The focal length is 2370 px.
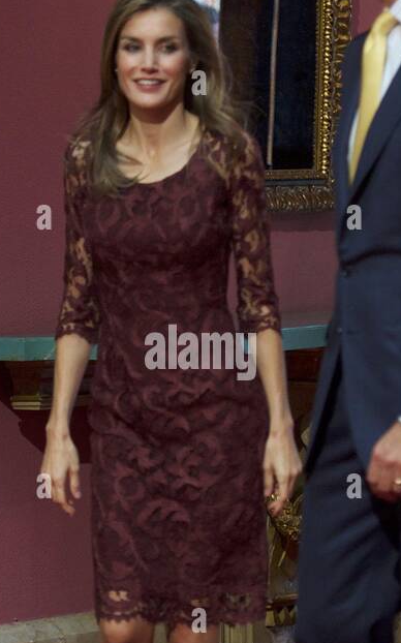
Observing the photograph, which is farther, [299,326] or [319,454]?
[299,326]

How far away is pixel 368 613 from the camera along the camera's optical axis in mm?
3910

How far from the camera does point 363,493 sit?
12.8ft

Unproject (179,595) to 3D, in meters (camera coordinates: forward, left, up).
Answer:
(4.55, 0.04, -0.53)

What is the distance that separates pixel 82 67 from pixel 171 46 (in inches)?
66.2

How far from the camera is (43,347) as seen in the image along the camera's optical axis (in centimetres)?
573

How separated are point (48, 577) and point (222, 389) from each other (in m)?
1.81

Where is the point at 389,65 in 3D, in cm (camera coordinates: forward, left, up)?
(385, -30, 41)

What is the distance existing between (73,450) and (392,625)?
31.2 inches

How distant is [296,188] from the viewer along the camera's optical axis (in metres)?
7.02

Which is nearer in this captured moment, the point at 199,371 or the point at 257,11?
the point at 199,371

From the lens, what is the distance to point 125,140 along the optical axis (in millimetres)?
4628

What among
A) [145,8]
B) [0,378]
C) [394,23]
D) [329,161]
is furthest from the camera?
[329,161]

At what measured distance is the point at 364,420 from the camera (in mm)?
3800

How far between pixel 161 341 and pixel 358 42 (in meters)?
0.77

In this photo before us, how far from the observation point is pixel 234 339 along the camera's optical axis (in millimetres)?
4494

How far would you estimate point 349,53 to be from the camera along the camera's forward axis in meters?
3.97

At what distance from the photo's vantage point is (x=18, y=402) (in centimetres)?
596

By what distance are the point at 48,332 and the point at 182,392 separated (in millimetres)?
1691

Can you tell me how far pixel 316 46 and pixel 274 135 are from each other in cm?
36

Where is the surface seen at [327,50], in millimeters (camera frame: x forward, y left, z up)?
(7195, -382, 818)

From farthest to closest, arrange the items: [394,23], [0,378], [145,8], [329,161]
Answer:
[329,161]
[0,378]
[145,8]
[394,23]

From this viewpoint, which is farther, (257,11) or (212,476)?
(257,11)
